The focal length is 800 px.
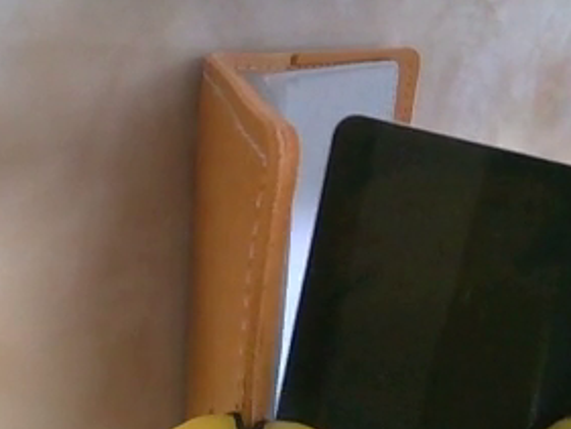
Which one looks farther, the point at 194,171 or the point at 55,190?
the point at 194,171

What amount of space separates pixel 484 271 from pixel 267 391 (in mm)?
29

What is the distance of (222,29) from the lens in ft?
0.522

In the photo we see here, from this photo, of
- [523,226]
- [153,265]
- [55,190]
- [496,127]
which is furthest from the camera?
[496,127]

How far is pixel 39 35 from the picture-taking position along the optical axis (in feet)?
0.407

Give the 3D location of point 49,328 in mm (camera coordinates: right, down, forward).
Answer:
(-42, 20, 141)

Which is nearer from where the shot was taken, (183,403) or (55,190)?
(55,190)

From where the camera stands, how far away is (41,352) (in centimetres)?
14.1

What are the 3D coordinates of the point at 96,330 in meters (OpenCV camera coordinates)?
(-0.036, 0.022, 0.151)

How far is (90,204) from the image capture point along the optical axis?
5.58 inches

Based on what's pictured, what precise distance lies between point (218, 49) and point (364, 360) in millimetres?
81

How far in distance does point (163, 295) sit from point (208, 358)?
0.086 feet

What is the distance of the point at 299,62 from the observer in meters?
0.182

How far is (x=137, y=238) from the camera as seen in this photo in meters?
0.154

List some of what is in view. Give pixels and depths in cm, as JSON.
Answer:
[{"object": "black card", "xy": [543, 289], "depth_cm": 9.4}]

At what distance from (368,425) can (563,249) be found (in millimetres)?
33

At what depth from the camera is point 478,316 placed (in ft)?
0.317

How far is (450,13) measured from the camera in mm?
242
